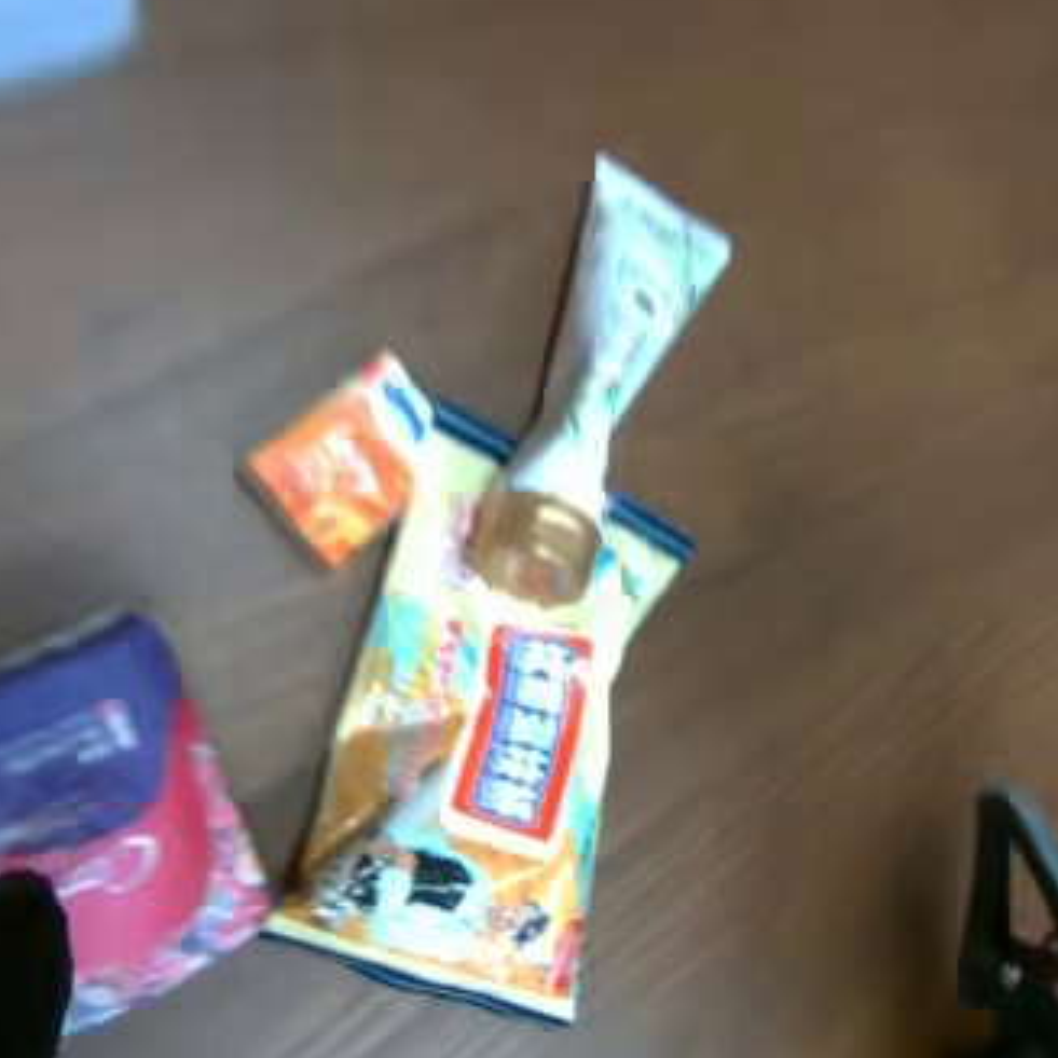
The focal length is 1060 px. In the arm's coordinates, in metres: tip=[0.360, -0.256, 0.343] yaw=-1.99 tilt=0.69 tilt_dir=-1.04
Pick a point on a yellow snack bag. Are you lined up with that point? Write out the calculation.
Yellow snack bag: at (448, 865)
Where the gripper would land if lowered vertically: (207, 711)
Error right in the image ≈ 0.084 m
Error up in the image ≈ -0.057 m
Image right, in the arm's axes = (cos(yaw), sin(yaw)) = (cos(-1.99), sin(-1.99)) = (-0.407, -0.913)
Image up, in the arm's axes = (-sin(yaw), cos(yaw)) = (0.913, -0.407)
Move = error right × image right + error up × image up = 0.084 × (-0.407, -0.913) + (-0.057) × (0.913, -0.407) = (-0.086, -0.053) m
Target = tip + move = (0.360, -0.256) + (-0.086, -0.053) = (0.274, -0.309) m
Length of the move = √((-0.086)² + (-0.053)²) = 0.101 m
Lined up (within 0.02 m)? 0.101 ≥ 0.02, so no
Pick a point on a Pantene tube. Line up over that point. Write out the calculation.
Pantene tube: at (648, 263)
Where the gripper would land if lowered vertically: (207, 711)
Error right in the image ≈ 0.175 m
Error up in the image ≈ 0.197 m
Image right, in the arm's axes = (cos(yaw), sin(yaw)) = (cos(-1.99), sin(-1.99)) = (-0.407, -0.913)
Image up, in the arm's axes = (-sin(yaw), cos(yaw)) = (0.913, -0.407)
Move = error right × image right + error up × image up = 0.175 × (-0.407, -0.913) + 0.197 × (0.913, -0.407) = (0.109, -0.240) m
Target = tip + move = (0.360, -0.256) + (0.109, -0.240) = (0.469, -0.496) m
Length of the move = √(0.109² + (-0.240)²) = 0.264 m
Lined up before moving (within 0.02 m)? 0.264 ≥ 0.02, so no
